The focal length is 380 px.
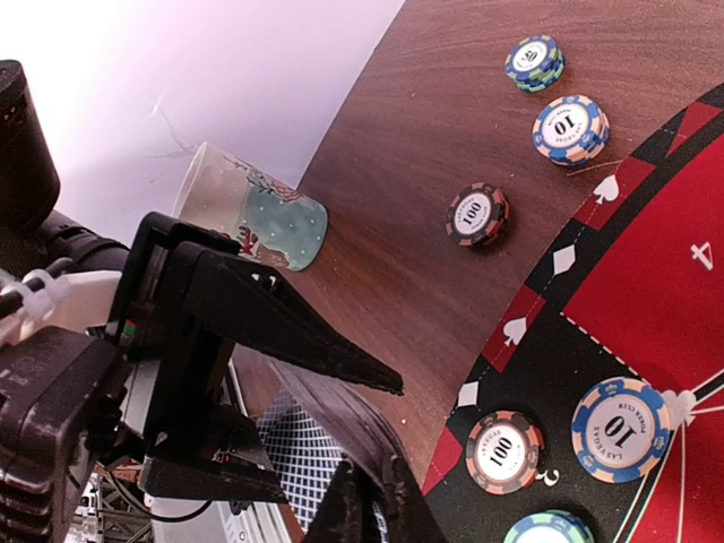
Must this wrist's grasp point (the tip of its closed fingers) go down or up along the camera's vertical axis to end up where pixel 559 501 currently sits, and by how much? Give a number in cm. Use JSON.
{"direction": "down", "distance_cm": 4.6}

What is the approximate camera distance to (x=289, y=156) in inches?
19.61

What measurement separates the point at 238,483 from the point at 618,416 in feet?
0.46

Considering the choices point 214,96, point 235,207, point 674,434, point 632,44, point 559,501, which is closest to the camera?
point 674,434

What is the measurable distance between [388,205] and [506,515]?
23.4cm

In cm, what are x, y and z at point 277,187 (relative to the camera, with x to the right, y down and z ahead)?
(-8.3, -7.6, 34.5)

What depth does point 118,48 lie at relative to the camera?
349 mm

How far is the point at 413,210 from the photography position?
27.6cm

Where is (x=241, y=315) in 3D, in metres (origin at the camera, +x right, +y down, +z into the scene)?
(-0.037, 0.014, 0.110)

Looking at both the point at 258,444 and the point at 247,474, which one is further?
the point at 258,444

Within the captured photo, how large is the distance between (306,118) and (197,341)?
1.374 feet

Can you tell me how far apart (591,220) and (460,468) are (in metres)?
0.14

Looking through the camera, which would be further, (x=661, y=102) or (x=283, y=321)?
(x=661, y=102)

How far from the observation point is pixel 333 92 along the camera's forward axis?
0.47 metres

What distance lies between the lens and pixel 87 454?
2.43 inches

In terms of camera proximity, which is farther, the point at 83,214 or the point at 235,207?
the point at 83,214

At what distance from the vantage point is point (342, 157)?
1.313 ft

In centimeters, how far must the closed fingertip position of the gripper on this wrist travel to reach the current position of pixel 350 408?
1.9

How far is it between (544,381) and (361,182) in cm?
24.7

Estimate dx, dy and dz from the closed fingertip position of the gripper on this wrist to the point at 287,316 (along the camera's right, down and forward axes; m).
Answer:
(-0.026, -0.040, 0.024)

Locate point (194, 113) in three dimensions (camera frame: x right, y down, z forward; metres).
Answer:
(-0.223, -0.199, 0.432)

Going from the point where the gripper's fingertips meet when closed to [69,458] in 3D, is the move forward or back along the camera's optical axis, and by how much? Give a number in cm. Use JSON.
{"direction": "back", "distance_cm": 4.5}

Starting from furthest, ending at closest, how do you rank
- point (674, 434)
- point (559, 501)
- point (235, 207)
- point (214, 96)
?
point (214, 96) → point (235, 207) → point (559, 501) → point (674, 434)

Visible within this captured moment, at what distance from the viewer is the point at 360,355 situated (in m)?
0.13

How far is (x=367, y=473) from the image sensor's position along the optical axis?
0.08 metres

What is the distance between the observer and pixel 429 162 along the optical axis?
11.04 inches

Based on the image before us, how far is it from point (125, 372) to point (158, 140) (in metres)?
0.46
